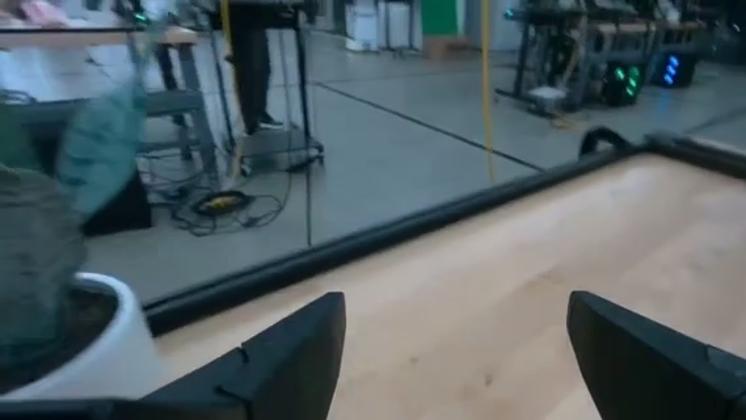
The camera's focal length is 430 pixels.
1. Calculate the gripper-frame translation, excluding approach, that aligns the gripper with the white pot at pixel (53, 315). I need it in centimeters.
16.8 cm to the left, 3.6 cm down
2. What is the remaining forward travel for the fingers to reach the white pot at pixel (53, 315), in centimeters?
about 6.0 cm
